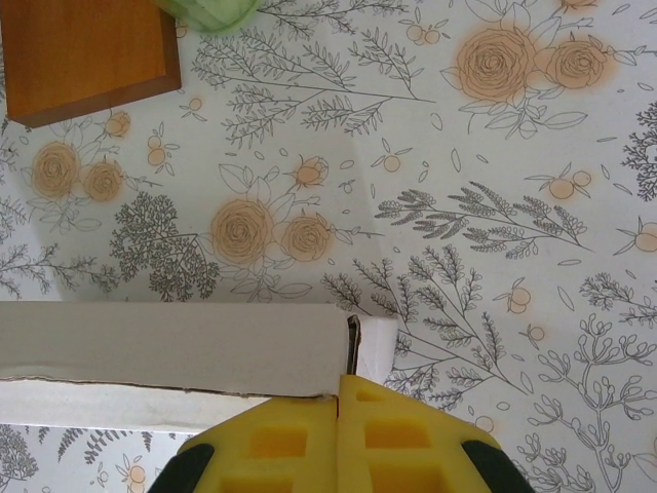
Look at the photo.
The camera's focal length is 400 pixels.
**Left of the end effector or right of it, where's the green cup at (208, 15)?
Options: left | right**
left

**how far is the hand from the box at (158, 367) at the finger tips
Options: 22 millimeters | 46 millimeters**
46 millimeters

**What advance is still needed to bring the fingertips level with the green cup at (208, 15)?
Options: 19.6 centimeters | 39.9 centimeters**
19.6 centimeters

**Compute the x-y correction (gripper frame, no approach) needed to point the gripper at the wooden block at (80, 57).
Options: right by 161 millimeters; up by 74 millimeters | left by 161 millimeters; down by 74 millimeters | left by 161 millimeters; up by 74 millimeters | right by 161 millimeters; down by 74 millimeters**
left by 161 millimeters; up by 74 millimeters

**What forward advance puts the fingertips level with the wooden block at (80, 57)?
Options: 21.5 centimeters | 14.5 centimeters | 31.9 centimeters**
21.5 centimeters

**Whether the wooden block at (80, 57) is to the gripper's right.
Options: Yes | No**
No

